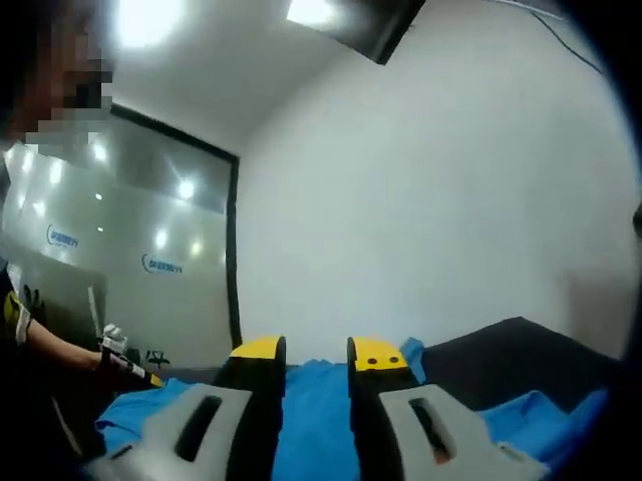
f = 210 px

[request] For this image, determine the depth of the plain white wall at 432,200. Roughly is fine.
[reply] 59 centimeters
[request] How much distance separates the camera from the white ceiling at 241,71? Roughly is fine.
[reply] 104 centimeters
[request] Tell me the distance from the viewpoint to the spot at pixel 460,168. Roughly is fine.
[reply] 54 centimeters
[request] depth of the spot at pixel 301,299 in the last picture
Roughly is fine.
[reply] 85 centimeters
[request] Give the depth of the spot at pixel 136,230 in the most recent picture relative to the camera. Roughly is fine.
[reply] 83 centimeters
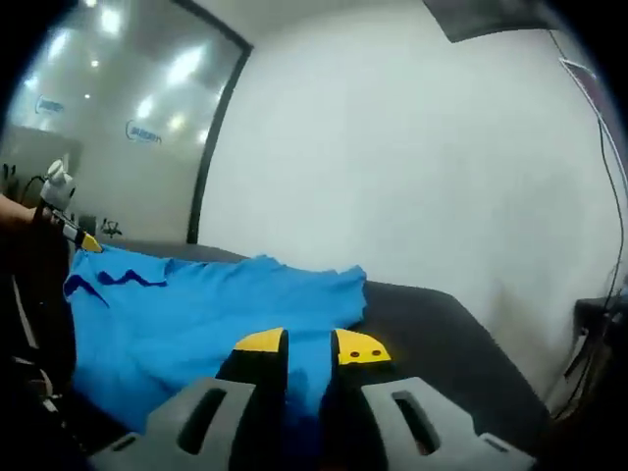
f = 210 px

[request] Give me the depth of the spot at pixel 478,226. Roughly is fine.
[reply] 50 centimeters
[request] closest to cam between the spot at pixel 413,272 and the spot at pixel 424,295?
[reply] the spot at pixel 424,295
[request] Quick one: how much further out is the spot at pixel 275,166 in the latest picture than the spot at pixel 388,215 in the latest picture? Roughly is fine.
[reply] 22 centimeters
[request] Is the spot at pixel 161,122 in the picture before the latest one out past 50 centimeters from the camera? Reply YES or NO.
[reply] YES
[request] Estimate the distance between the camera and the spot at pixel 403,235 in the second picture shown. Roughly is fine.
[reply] 62 centimeters
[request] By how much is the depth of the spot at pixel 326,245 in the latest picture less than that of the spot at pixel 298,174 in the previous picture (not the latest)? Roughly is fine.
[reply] 31 centimeters
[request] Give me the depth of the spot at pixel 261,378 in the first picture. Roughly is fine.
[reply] 7 centimeters
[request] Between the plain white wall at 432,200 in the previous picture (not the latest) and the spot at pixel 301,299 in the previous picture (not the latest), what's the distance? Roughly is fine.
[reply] 62 centimeters
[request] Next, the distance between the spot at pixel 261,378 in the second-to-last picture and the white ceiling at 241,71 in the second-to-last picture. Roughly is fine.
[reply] 164 centimeters
